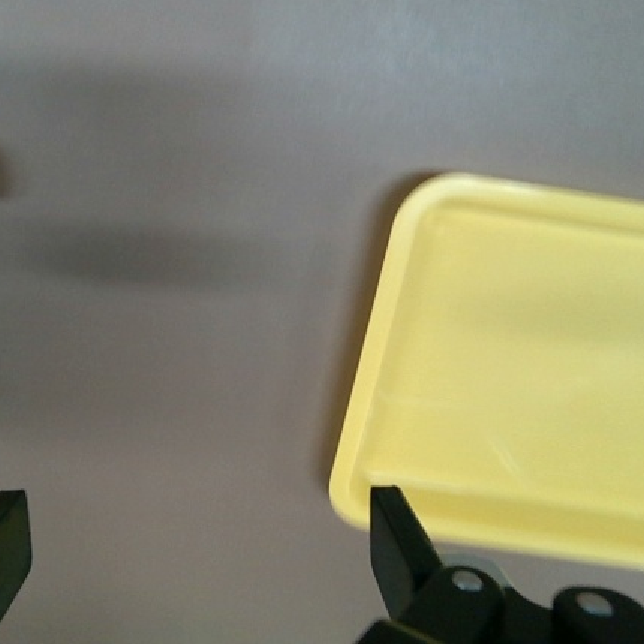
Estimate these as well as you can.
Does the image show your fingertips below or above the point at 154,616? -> above
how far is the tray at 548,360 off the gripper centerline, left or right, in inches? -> right: 9.1
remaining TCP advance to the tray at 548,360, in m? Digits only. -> 0.237
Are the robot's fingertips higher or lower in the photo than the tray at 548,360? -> lower
